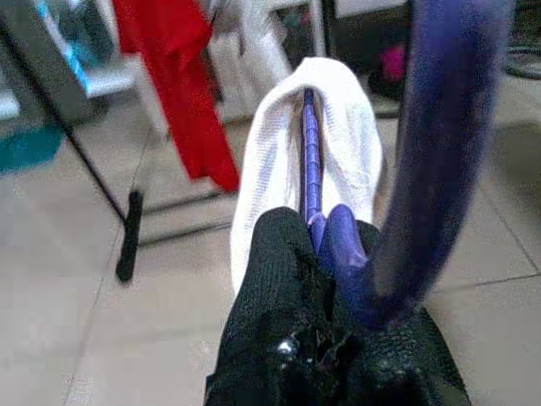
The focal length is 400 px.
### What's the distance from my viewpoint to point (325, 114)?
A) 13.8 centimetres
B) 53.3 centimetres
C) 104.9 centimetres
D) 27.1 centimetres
A

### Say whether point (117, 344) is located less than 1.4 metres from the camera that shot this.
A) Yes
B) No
A

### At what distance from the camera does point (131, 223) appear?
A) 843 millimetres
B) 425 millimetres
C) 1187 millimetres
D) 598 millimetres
C

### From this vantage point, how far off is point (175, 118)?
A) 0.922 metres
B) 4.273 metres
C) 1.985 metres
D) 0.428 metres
A

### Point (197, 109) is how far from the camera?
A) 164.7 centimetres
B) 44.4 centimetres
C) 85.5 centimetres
C

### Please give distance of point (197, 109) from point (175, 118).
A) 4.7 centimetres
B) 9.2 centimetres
B

